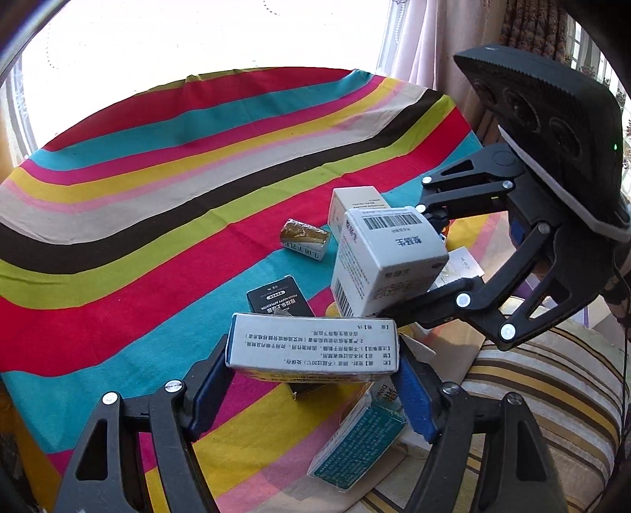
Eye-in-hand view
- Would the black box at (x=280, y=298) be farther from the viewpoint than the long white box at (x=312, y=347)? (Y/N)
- Y
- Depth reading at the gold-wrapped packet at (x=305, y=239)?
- 233 mm
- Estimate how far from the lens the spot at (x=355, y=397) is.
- 172 mm
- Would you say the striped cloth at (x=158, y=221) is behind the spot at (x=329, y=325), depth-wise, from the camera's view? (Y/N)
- Y
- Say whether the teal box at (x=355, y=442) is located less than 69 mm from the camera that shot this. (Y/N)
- N
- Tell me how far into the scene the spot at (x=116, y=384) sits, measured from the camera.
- 145 mm
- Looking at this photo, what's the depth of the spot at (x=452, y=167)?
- 136 mm
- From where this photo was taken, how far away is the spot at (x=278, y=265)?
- 240 mm
